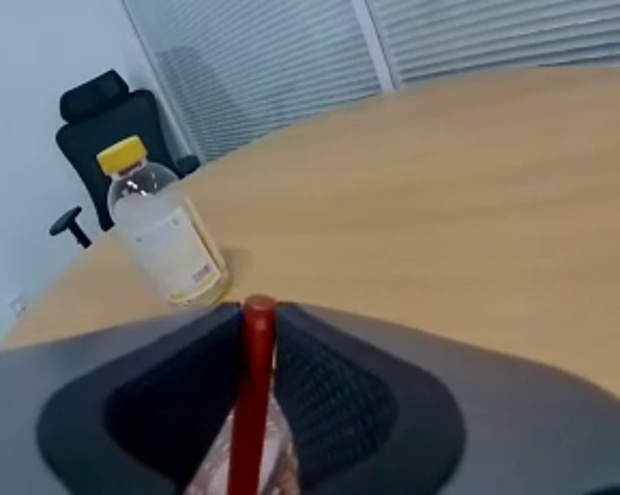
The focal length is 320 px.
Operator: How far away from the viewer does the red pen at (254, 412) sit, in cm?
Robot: The red pen at (254, 412) has a depth from the camera of 11.8 centimetres.
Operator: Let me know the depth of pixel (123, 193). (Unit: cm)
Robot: From the lens, pixel (123, 193) is about 24.6 centimetres away.
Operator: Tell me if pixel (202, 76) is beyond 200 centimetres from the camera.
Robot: no
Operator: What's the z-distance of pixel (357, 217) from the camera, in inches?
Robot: In this image, the depth of pixel (357, 217) is roughly 14.0 inches.
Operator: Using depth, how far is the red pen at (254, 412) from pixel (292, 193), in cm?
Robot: As the crow flies, the red pen at (254, 412) to pixel (292, 193) is 36.4 centimetres.
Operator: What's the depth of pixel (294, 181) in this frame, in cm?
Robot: Pixel (294, 181) sits 48.7 centimetres from the camera.
